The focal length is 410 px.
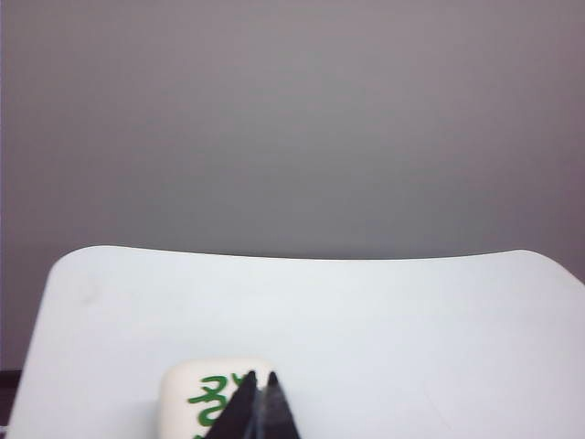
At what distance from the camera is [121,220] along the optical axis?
2.634ft

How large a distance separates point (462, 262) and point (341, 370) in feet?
0.998

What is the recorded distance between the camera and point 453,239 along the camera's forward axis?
106.5 centimetres

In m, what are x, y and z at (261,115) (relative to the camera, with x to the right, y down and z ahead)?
(-0.069, -0.187, 0.740)

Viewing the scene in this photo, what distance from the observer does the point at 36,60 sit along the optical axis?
610 millimetres

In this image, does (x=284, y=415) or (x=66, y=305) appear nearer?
(x=284, y=415)

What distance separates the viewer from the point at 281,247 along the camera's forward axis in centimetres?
94.2

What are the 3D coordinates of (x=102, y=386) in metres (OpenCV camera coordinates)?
(-0.154, 0.129, 0.326)

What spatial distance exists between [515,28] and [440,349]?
0.621 metres

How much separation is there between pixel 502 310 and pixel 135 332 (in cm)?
43.6

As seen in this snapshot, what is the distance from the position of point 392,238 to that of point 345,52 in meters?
0.468

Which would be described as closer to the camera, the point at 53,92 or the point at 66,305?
the point at 66,305

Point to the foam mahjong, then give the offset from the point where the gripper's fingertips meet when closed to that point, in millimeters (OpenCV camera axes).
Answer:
[205, 403], offset (-52, 80, 173)

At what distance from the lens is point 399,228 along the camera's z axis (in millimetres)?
994

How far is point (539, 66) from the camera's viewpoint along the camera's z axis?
2.667 ft

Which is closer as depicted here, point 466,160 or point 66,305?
point 66,305

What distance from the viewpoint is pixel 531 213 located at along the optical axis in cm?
106.3

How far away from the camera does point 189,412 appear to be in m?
0.261
